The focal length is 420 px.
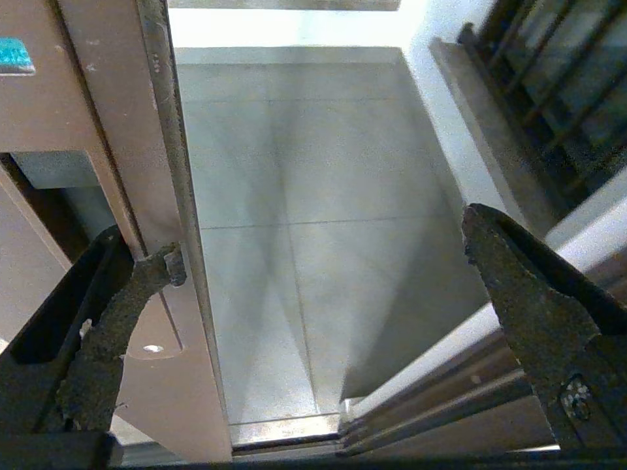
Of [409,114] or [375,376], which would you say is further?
[409,114]

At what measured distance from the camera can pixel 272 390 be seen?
45.12 inches

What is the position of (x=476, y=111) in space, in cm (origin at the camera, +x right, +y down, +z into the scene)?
(52.9, -40.6, 142.4)

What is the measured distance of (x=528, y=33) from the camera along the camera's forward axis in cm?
137.5

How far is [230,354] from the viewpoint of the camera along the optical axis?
1.168m

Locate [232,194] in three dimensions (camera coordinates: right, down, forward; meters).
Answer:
(-0.279, -0.137, 1.415)

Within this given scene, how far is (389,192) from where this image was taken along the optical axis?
151.9cm

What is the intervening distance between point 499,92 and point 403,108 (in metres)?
0.382

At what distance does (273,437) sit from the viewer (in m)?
1.097

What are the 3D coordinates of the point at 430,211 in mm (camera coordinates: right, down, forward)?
(404, -83, 1511)

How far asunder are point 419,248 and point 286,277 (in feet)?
1.522

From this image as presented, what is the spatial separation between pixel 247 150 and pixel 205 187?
21.8 cm

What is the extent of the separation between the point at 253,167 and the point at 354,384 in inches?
31.23

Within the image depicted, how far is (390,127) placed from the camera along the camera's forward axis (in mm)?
1663

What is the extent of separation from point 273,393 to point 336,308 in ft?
1.022

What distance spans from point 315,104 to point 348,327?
88.7 centimetres

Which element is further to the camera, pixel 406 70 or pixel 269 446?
pixel 406 70

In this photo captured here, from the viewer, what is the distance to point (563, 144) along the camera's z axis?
4.146 feet

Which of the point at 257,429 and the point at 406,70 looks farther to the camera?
the point at 406,70

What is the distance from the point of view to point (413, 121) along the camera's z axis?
1.694 m

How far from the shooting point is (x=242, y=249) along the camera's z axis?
1328 millimetres
